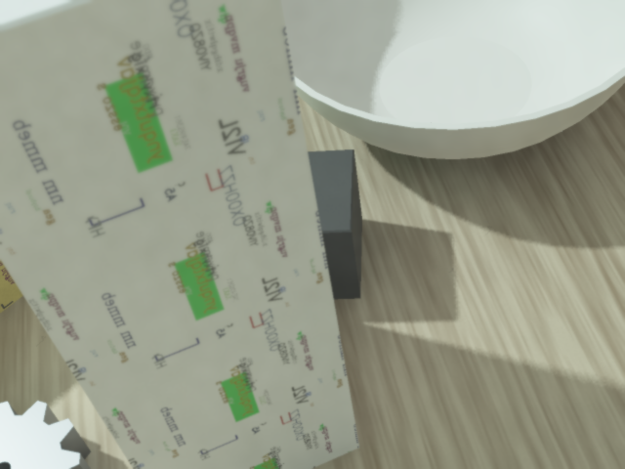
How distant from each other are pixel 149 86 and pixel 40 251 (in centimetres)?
4.5

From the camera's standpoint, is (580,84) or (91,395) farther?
(580,84)

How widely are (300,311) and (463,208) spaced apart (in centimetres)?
15.3

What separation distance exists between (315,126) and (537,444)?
0.601 ft

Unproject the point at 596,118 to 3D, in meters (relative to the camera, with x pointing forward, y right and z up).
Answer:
(0.393, 0.127, 0.052)

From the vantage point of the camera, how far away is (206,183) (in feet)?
0.620

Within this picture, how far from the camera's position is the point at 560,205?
14.29 inches

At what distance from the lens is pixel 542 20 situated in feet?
1.387

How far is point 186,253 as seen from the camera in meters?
0.202

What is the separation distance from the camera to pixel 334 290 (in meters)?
0.341

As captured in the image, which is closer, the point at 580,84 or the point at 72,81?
the point at 72,81

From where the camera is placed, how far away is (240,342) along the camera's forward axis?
9.21 inches

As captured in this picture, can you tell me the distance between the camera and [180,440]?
25.6cm

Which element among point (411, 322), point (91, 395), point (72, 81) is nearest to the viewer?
point (72, 81)

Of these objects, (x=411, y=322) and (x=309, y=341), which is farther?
(x=411, y=322)

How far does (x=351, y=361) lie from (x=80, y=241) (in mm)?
161

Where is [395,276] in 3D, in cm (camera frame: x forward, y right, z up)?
(35.0, 3.3, -1.7)

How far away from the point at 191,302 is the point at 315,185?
0.124 m

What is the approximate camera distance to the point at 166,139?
0.176 meters

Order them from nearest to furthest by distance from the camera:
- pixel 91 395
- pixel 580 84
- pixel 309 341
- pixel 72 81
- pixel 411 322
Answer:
1. pixel 72 81
2. pixel 91 395
3. pixel 309 341
4. pixel 411 322
5. pixel 580 84

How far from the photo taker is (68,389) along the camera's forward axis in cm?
33.4

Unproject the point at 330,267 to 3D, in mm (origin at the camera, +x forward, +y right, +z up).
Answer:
(330, 7, -12)

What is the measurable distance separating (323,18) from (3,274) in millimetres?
191
